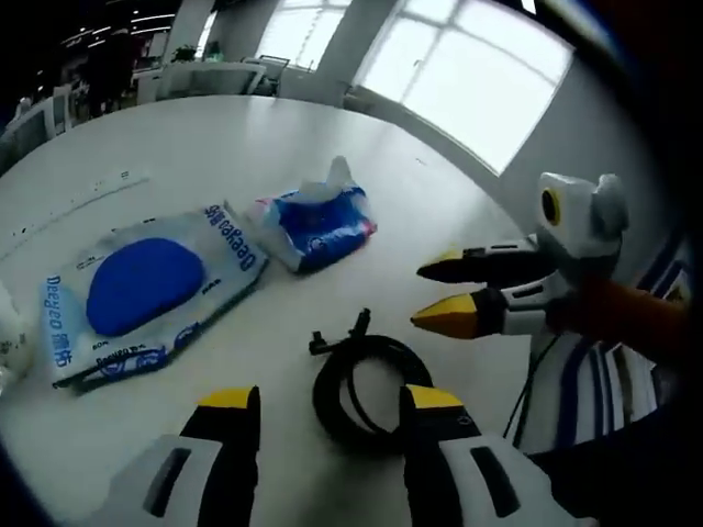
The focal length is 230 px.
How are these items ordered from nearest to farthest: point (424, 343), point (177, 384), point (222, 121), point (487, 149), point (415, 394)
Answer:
point (415, 394) < point (177, 384) < point (424, 343) < point (222, 121) < point (487, 149)

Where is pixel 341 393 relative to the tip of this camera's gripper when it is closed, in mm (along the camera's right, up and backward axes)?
(2, -39, -41)

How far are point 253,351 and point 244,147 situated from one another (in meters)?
0.337

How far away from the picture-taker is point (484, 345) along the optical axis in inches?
9.94

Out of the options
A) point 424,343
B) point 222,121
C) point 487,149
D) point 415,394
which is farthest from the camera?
point 487,149

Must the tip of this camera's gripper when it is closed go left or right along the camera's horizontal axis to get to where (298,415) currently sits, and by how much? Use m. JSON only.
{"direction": "left", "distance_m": 0.029}

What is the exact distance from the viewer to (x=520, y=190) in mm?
1350

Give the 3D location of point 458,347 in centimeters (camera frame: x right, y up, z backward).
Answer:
(13.3, -7.9, -23.4)

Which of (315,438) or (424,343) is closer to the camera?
(315,438)

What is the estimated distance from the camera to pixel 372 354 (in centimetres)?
19.4

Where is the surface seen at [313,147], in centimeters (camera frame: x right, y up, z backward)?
(-5.5, 25.2, -39.9)

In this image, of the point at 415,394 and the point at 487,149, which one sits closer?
the point at 415,394

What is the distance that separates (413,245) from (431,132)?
2.039 m

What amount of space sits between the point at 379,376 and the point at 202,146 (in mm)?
420

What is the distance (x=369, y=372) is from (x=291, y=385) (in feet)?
0.217

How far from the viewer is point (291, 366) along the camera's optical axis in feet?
0.546

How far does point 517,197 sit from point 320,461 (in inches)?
80.65

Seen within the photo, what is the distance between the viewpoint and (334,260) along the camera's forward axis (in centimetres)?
24.3

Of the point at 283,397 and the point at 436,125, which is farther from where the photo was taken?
the point at 436,125

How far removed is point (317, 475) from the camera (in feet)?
0.395

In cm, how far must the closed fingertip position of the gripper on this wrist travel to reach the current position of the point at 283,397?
5.9

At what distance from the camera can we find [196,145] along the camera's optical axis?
11.54 inches

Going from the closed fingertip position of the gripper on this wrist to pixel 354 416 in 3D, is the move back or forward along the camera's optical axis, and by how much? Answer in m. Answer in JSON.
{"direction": "forward", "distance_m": 0.032}

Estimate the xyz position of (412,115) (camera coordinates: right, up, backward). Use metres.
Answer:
(0.672, 1.549, -1.756)

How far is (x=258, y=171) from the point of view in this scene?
0.295m

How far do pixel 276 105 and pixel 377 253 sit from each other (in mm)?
599

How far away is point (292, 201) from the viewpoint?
0.208 meters
